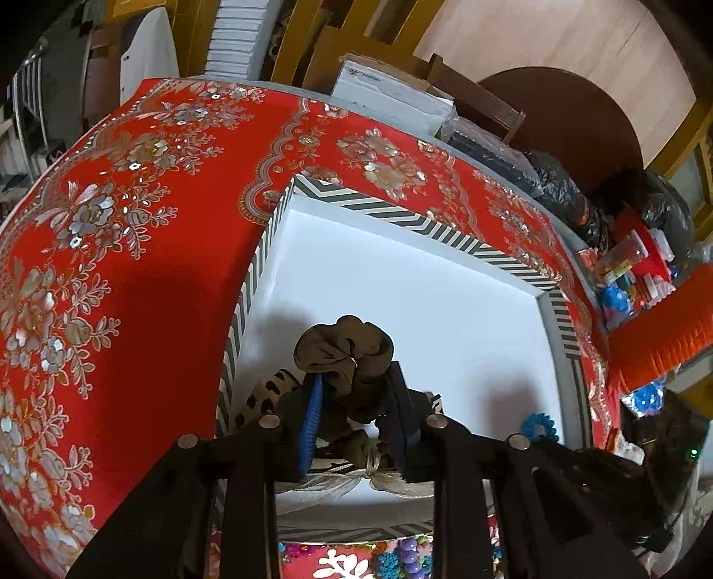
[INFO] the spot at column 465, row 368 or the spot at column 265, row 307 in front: The spot at column 265, row 307.
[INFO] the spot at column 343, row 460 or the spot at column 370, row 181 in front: The spot at column 343, row 460.
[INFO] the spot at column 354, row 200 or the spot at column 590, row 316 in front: The spot at column 354, row 200.
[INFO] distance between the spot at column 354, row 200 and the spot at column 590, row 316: 469 mm.
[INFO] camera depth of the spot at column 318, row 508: 115 mm.
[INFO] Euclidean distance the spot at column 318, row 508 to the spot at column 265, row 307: 125 mm.
